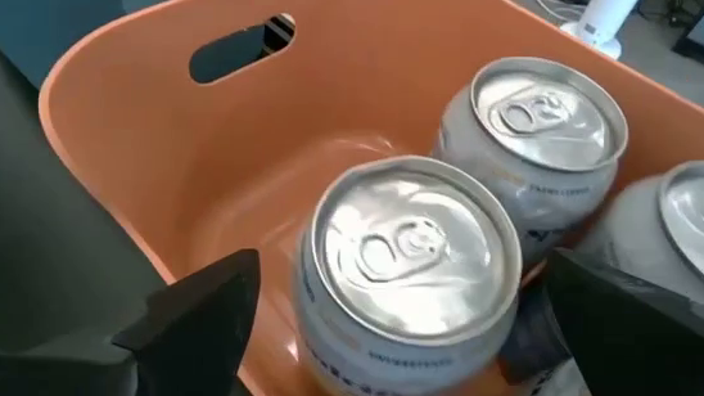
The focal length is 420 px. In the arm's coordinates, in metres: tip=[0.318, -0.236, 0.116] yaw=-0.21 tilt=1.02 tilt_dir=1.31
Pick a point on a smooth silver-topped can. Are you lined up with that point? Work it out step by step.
Smooth silver-topped can: pixel (409, 266)
Going straight down, the gripper lands at: (403, 268)
Error right in the image: about 0.000 m
Error up in the image: about -0.004 m
Image right, in the arm's axes = (cos(yaw), sin(yaw)) = (cos(-0.21), sin(-0.21)) = (0.978, -0.208)
Image up, in the arm's axes = (-sin(yaw), cos(yaw)) = (0.208, 0.978)
Move = error right * image right + error up * image up = 0.000 * (0.978, -0.208) + (-0.004) * (0.208, 0.978) = (-0.001, -0.004) m
New position = tip + move = (0.318, -0.236) + (-0.001, -0.004) = (0.317, -0.240) m
Length of the move = sqrt((-0.001)^2 + (-0.004)^2) = 0.004 m
Lined up (within 0.02 m)? 0.004 < 0.02, so yes
